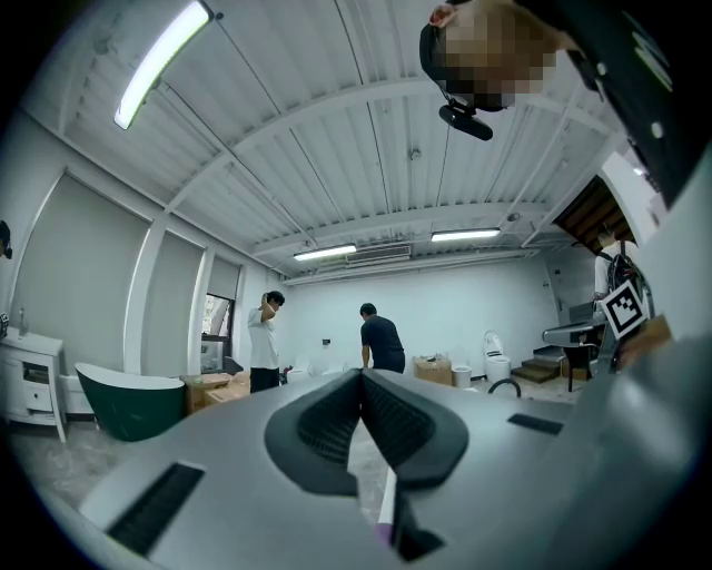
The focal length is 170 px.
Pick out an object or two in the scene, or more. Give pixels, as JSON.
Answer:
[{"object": "green tub", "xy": [129, 402]}]

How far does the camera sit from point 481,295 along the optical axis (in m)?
3.267

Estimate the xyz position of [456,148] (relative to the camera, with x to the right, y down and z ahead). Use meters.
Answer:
(1.091, -1.518, 1.384)

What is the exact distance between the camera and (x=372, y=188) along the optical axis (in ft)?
6.563

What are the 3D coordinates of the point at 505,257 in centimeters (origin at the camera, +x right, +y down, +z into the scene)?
(351.7, -67.2, 320.9)

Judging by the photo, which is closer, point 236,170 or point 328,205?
point 236,170

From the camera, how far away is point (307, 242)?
261.8cm

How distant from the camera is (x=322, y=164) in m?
1.613

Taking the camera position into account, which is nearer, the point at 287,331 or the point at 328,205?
the point at 328,205

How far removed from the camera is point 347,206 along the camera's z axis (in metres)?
2.313

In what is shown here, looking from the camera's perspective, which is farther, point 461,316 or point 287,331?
point 287,331

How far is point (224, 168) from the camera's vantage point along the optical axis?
1416 millimetres

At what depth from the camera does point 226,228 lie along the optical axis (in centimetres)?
248.1

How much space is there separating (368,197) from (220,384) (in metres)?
3.259

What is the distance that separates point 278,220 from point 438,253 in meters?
3.521

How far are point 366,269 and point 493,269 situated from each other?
300.1 centimetres

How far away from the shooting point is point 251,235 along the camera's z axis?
2802mm

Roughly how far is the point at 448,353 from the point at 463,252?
7.545ft
